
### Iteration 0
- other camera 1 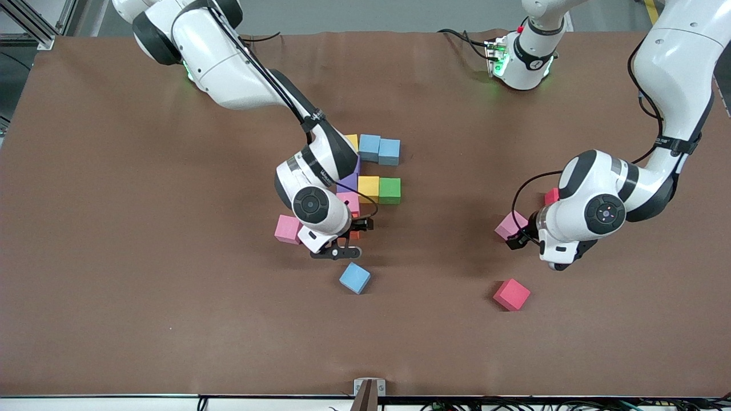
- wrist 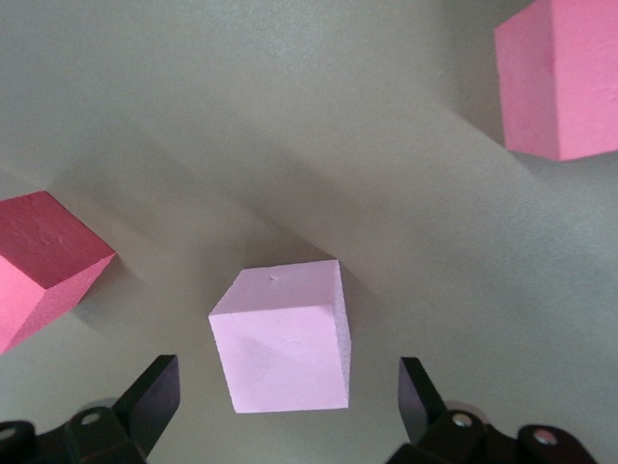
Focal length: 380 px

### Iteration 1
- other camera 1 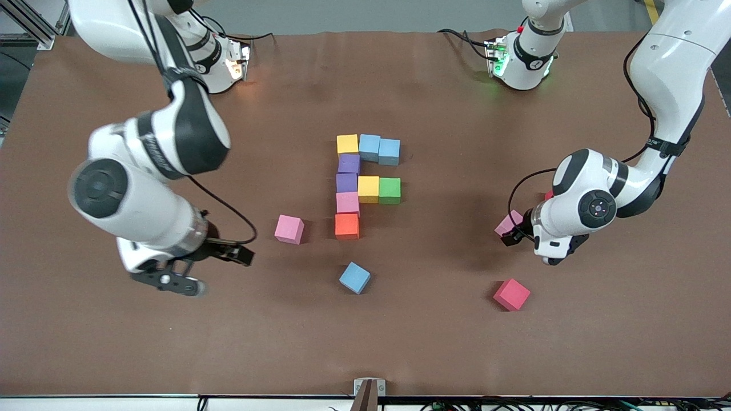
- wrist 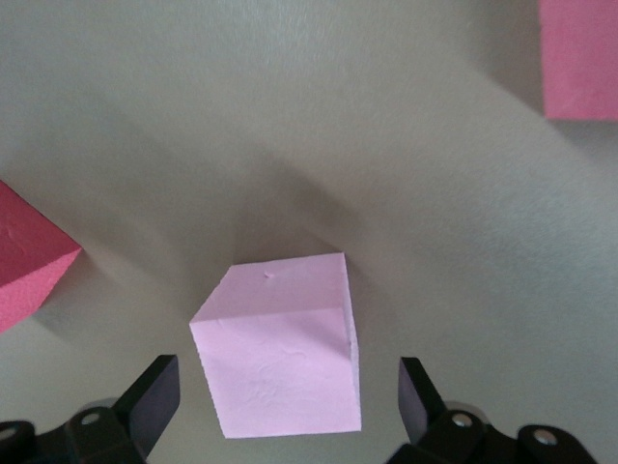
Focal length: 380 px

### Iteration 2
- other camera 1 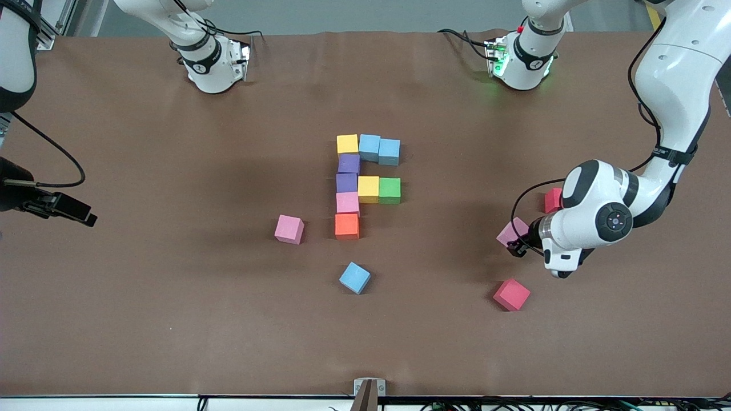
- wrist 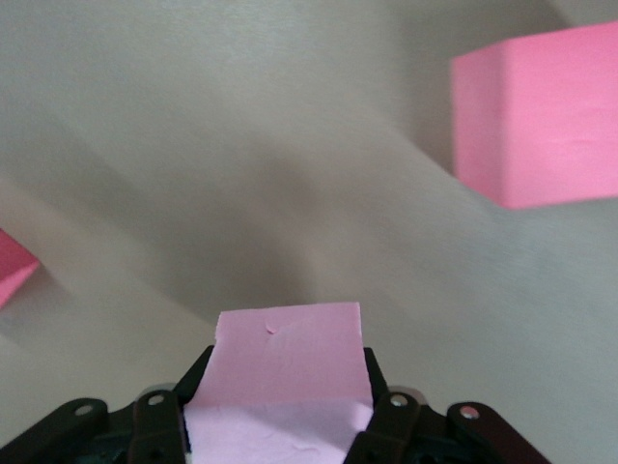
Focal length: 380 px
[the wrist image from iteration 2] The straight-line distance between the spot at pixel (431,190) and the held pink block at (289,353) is 115 millimeters.
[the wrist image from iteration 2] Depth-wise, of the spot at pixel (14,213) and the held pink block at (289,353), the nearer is the held pink block at (289,353).
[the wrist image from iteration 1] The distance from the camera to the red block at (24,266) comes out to 180 millimeters.
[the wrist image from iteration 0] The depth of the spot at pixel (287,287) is 203 millimeters.
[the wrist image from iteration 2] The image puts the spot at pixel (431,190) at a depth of 200 millimeters.
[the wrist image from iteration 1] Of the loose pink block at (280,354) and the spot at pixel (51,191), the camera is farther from the spot at pixel (51,191).
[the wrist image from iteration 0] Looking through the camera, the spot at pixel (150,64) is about 210 millimeters away.
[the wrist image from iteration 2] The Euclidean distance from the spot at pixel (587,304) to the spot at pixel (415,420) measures 176 millimeters.
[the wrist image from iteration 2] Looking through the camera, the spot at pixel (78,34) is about 181 millimeters away.
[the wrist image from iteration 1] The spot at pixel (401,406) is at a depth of 147 millimeters.
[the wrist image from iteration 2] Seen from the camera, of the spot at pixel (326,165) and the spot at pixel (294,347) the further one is the spot at pixel (326,165).
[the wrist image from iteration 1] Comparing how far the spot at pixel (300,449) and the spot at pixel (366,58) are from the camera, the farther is the spot at pixel (300,449).
